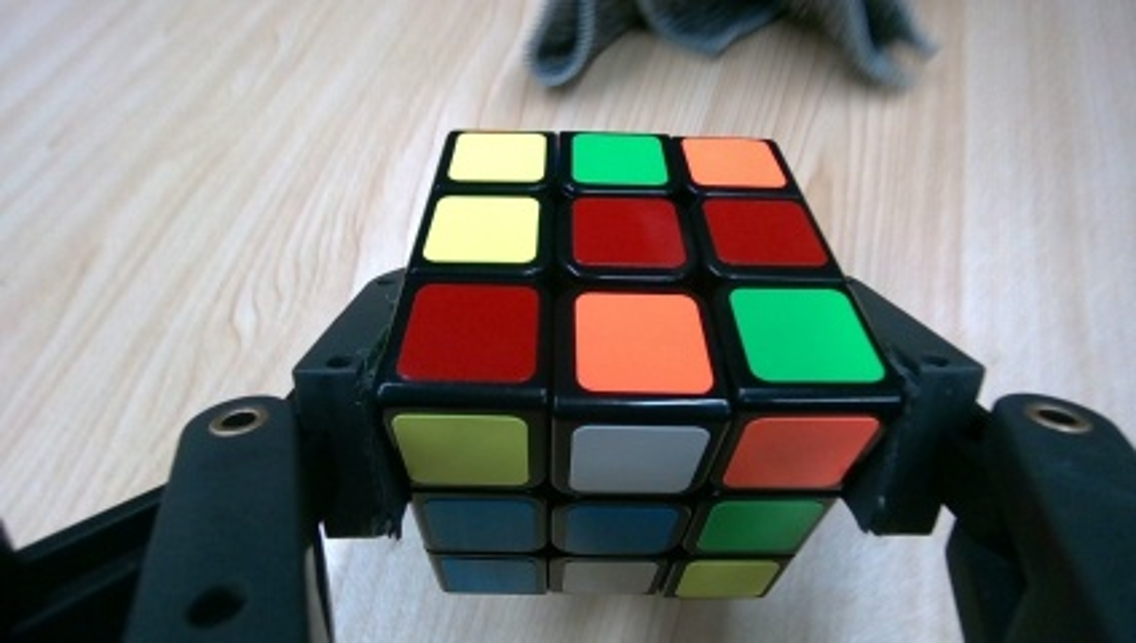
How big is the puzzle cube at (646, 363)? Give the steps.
Actual size: about 6.2 cm
Edges: (381, 360), (888, 367)
Apparent size = sqrt((888 - 381)^2 + (367 - 360)^2) = 507 px
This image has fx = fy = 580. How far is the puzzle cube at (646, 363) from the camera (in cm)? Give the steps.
Depth = focal length * actual size / apparent size = 580 * 6.2 / 507 = 7.1 cm
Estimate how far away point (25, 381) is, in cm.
17.8
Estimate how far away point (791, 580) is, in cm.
12.2
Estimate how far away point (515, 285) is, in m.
0.08
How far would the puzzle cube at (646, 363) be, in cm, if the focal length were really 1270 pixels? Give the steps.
Depth = focal length * actual size / apparent size = 1270 * 6.2 / 507 = 15.5 cm
